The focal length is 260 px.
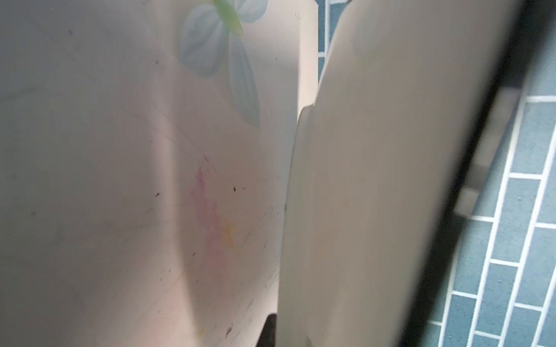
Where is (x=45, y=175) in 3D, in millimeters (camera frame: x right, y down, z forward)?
(-66, 0, 78)

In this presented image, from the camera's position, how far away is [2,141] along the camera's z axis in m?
0.070

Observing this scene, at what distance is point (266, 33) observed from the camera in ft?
0.658

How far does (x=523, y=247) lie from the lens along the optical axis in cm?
33.8

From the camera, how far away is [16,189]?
7.2 centimetres

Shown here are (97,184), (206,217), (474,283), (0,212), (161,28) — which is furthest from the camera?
(474,283)

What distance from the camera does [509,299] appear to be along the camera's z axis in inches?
14.20

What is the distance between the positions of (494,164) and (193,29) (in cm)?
39.3

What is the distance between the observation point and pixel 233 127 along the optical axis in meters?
0.168

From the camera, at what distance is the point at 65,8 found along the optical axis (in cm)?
8.1

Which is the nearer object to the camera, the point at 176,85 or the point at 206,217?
the point at 176,85

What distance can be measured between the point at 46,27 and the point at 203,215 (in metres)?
0.094

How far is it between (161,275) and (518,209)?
1.436ft

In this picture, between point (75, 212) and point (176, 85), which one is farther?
point (176, 85)

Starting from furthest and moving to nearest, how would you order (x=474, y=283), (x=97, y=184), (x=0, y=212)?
(x=474, y=283), (x=97, y=184), (x=0, y=212)

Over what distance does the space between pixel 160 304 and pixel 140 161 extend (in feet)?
0.202

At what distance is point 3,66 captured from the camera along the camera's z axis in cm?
6.9

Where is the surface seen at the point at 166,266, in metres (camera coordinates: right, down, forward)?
(-0.051, 0.040, 0.121)

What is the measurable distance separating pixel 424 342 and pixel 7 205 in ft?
1.842

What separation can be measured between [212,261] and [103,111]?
0.315ft

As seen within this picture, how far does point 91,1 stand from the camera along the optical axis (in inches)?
3.42

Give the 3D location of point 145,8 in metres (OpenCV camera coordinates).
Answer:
(-0.051, -0.061, 0.105)

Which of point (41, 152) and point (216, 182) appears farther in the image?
point (216, 182)
